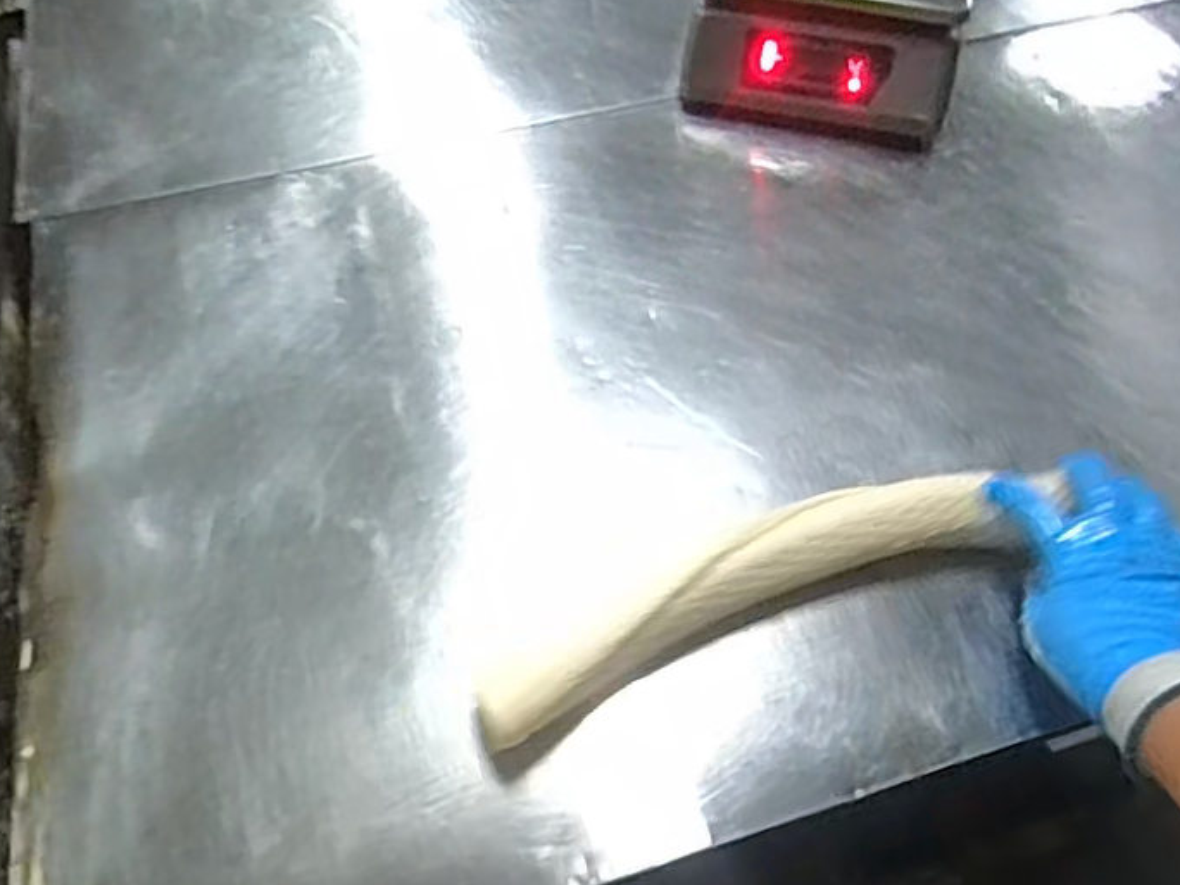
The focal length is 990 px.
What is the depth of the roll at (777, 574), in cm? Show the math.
Edge pixels: (474, 695), (989, 483)
Real size: about 32.1 cm
Apparent size = sqrt((989 - 474)^2 + (695 - 483)^2) = 557 px
Depth = focal length * real size / apparent size = 990 * 32.1 / 557 = 57.1 cm
